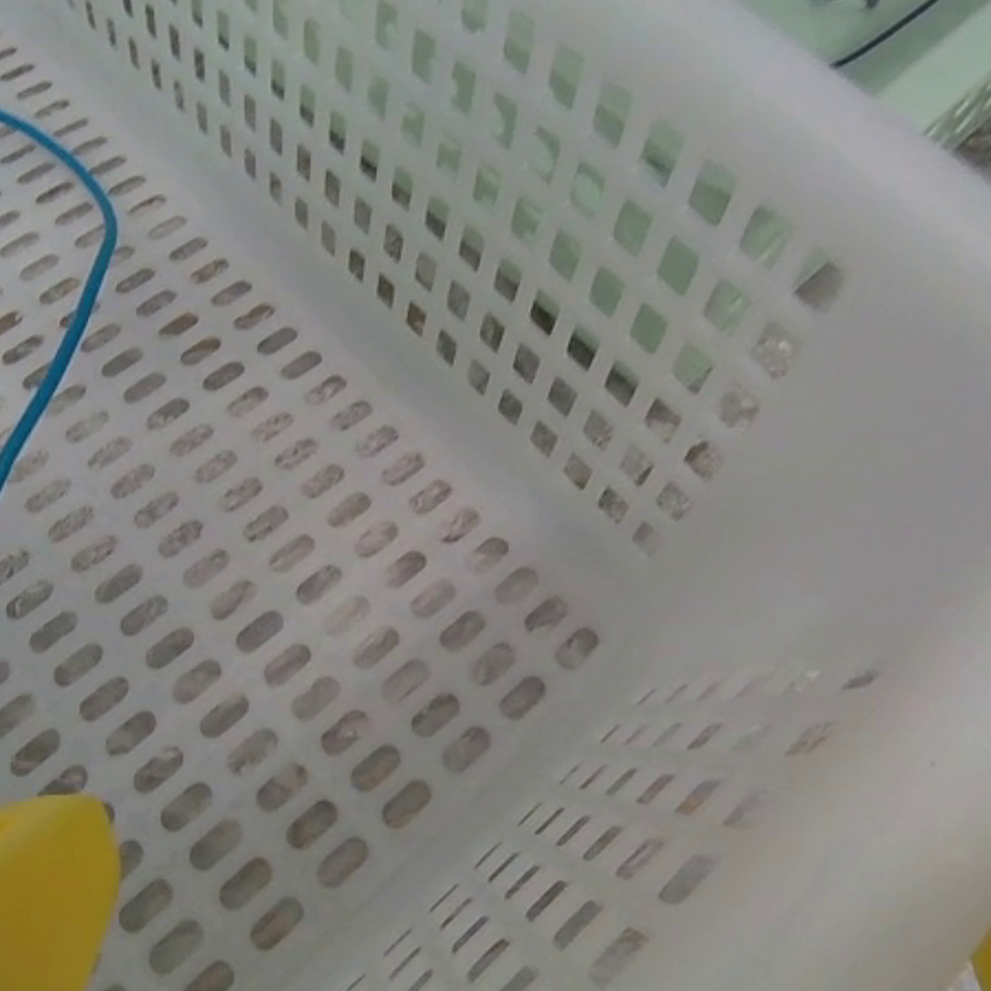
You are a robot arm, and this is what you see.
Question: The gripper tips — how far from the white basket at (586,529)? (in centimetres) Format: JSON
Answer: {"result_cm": 10.5}

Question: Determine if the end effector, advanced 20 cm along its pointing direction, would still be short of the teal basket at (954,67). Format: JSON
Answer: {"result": false}

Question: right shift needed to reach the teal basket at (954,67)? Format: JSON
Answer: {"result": true}

